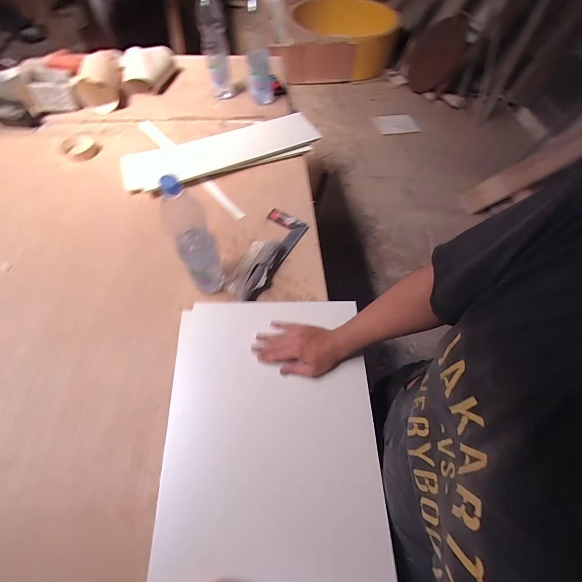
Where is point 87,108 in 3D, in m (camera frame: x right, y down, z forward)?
(-0.766, -0.689, 1.085)

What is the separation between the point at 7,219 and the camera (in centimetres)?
86.1

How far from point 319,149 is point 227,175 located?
64.33 inches

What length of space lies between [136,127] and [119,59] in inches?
15.05

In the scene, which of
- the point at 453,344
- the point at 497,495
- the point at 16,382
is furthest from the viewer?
the point at 16,382

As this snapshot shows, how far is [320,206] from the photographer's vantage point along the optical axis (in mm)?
2017

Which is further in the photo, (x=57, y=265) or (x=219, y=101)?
(x=219, y=101)

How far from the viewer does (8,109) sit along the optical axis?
1027 mm

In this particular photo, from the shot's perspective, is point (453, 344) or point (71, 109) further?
point (71, 109)

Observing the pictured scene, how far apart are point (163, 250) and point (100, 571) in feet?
2.135

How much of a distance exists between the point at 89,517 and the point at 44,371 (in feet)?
1.001

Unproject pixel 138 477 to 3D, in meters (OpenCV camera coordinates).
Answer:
(-0.300, 0.368, 0.566)

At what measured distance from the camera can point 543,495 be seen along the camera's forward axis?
0.175 metres

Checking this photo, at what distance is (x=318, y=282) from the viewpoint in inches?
30.17

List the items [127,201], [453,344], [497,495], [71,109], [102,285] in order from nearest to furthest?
[497,495] → [453,344] → [102,285] → [127,201] → [71,109]

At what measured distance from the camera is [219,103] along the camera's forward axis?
116.9 centimetres

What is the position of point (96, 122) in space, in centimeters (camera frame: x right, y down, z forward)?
(-71.6, -62.3, 106.0)

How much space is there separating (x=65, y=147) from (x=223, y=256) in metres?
0.706

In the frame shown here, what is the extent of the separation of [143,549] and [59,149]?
1.170 m

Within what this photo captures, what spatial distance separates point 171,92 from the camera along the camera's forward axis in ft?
4.025

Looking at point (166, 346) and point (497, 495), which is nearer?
point (497, 495)

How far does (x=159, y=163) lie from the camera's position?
1007mm

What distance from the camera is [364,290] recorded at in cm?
177.2
